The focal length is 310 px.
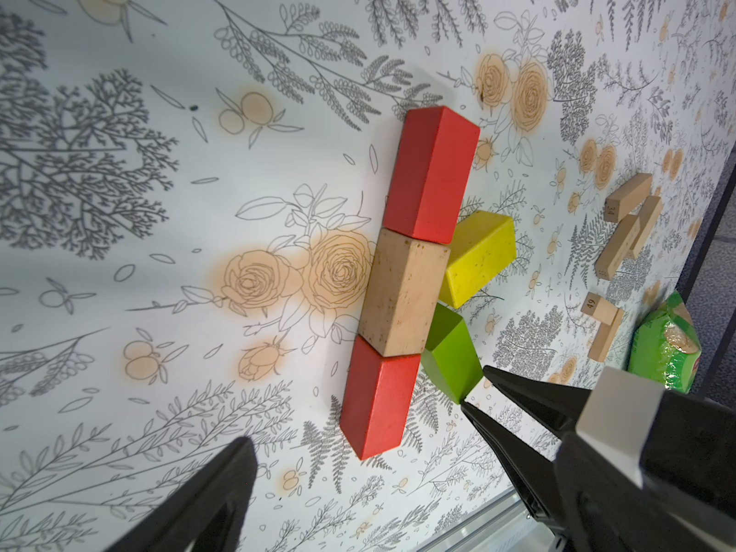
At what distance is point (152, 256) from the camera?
0.414ft

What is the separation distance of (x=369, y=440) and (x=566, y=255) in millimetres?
254

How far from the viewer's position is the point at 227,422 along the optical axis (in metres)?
0.161

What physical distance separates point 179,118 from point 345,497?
0.756 ft

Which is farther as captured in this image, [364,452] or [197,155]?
[364,452]

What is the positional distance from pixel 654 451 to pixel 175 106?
0.646ft

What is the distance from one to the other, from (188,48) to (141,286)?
82 mm

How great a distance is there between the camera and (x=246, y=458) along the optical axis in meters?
0.099

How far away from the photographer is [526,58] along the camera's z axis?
0.623 ft

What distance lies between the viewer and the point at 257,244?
0.471 ft

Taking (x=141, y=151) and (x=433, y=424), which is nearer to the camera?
(x=141, y=151)

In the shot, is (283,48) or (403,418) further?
(403,418)

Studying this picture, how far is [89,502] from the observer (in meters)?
0.141

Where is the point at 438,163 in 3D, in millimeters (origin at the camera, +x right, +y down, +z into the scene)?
(34, -50, 144)

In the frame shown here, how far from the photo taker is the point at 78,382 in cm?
12.7

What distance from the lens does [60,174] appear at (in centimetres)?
10.8

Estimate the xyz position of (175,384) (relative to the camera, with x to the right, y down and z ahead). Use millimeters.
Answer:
(-81, 44, 144)
